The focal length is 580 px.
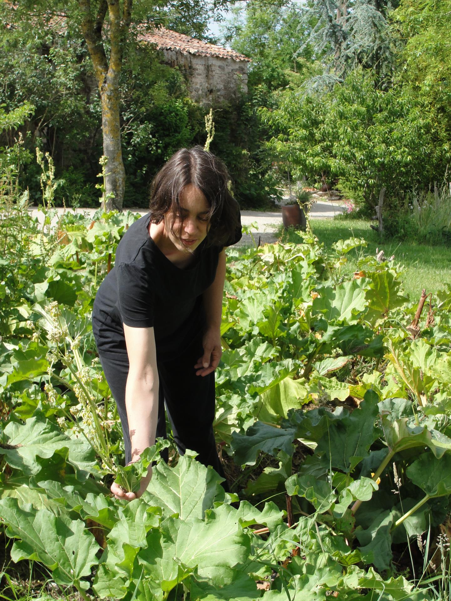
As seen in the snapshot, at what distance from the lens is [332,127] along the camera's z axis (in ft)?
38.6

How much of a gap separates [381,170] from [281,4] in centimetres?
2512

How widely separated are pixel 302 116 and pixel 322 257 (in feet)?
28.3

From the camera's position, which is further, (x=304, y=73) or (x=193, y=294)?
(x=304, y=73)

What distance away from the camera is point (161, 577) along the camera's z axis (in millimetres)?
1397

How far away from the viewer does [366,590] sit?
75.0 inches

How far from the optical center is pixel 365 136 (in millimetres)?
11258

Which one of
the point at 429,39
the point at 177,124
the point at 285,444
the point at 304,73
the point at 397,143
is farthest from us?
the point at 304,73

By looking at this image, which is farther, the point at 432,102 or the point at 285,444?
the point at 432,102

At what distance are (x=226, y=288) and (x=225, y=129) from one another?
16.5 metres

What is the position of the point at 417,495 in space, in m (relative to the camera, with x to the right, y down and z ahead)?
(0.73, 0.74, 2.21)

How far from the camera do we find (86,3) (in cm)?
909

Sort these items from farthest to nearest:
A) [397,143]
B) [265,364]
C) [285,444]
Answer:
1. [397,143]
2. [265,364]
3. [285,444]

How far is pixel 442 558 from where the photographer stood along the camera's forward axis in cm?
193

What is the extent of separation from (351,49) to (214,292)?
20684 mm

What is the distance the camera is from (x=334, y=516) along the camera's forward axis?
6.19ft

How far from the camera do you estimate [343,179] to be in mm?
13250

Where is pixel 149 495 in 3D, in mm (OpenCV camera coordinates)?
(-222, 573, 1706)

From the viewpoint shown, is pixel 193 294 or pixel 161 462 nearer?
pixel 161 462

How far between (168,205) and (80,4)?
8.76m

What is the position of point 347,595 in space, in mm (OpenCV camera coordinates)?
(334, 810, 1591)

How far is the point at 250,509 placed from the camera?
163 centimetres

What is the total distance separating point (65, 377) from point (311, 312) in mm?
1522
